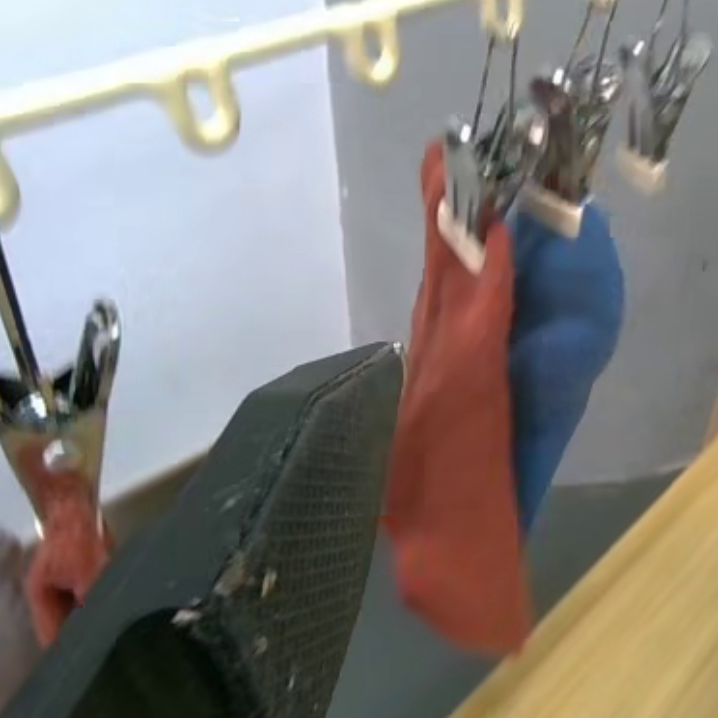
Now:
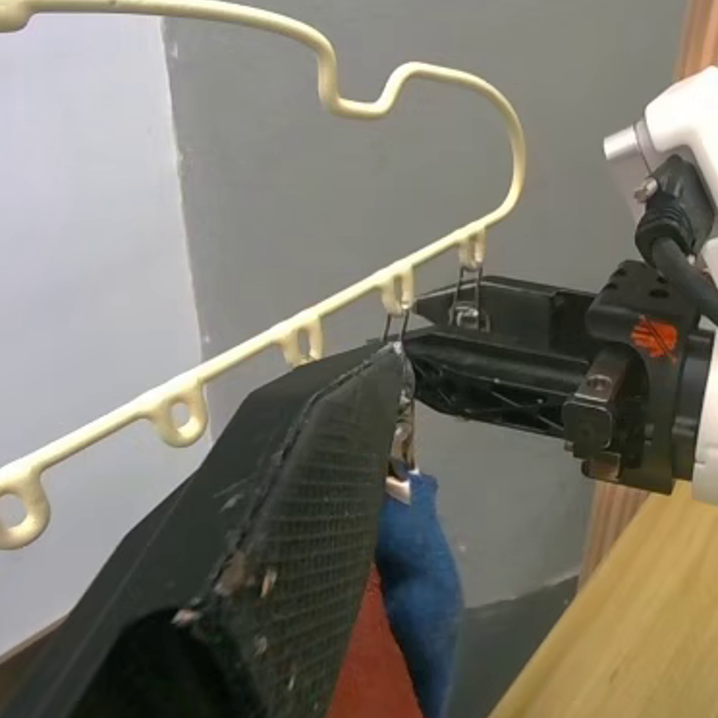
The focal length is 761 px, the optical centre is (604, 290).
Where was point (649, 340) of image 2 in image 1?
moved
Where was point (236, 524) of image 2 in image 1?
on the gripper
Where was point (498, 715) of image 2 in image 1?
[626, 542]
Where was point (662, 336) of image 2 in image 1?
moved
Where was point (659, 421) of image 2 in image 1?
moved
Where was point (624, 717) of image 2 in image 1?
out of view
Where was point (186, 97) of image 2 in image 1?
out of view
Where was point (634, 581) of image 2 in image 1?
out of view
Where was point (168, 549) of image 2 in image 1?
on the gripper
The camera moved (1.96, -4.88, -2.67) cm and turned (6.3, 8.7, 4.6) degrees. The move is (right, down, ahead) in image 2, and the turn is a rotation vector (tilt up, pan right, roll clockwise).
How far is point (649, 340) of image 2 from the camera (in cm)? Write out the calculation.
In image 1: it moved, so can't triangulate
Depth by eye ≈ 19.6 cm
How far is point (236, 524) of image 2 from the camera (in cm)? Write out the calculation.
In image 1: it moves with the camera, so can't triangulate
Depth by eye ≈ 6.2 cm
